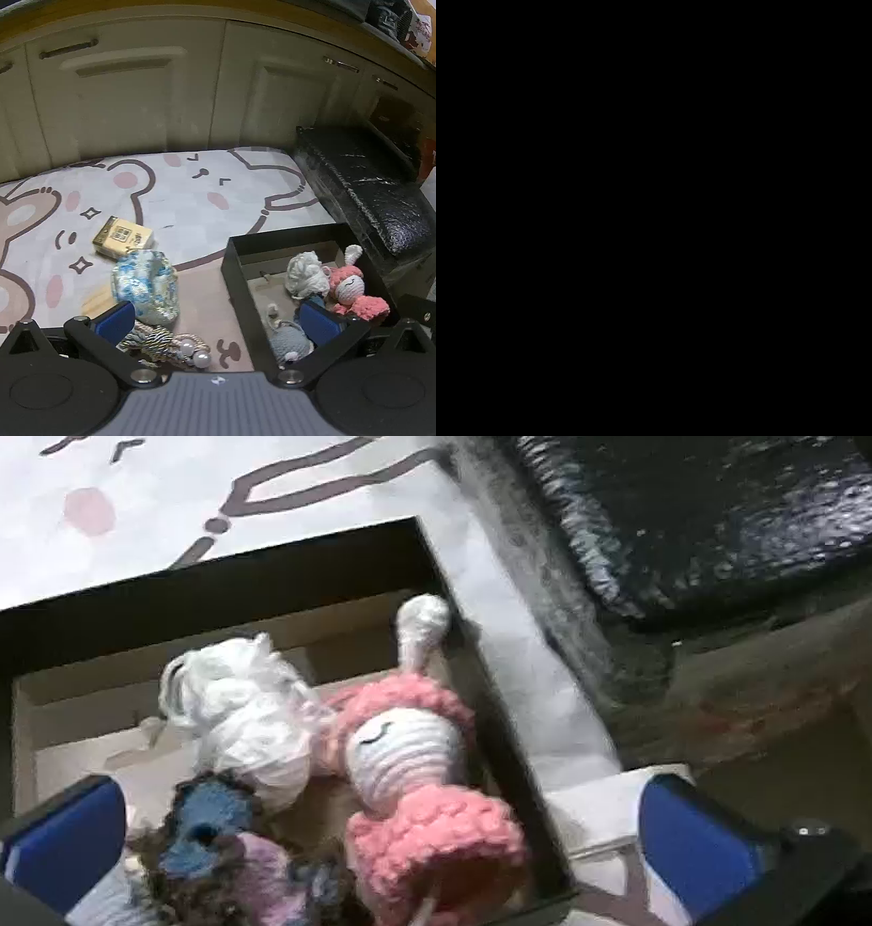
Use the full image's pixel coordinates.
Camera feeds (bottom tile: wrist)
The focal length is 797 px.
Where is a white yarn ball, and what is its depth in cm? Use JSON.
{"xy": [256, 711], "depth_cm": 30.2}
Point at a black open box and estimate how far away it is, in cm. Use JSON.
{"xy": [202, 593], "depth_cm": 34.1}
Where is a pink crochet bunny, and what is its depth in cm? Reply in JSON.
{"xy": [405, 742], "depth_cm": 28.8}
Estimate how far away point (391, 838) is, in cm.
25.5
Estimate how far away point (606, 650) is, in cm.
33.1
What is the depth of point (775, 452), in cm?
34.8
